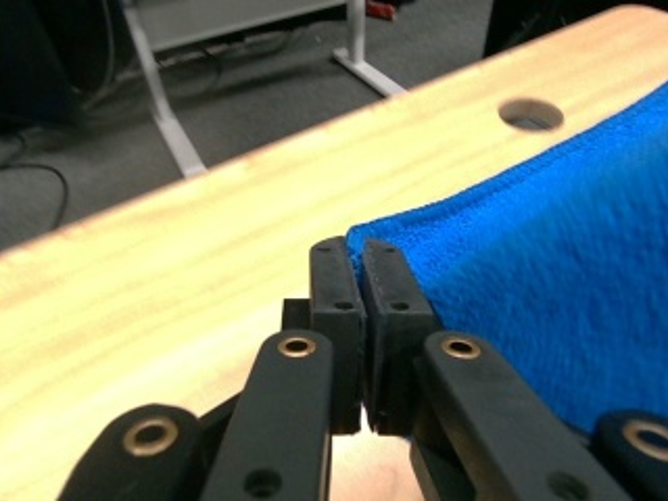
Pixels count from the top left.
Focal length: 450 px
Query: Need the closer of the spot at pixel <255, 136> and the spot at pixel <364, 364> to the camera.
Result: The spot at pixel <364, 364>.
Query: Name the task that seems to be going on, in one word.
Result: Folding
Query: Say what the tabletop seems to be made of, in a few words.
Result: Light-coloured wood
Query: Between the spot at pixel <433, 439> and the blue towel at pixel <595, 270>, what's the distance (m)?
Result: 0.056 m.
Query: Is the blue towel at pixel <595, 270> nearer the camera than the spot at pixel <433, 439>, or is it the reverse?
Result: The spot at pixel <433, 439>.
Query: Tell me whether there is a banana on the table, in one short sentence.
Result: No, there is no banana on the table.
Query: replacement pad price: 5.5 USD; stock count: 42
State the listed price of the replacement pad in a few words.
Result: 5.5 USD
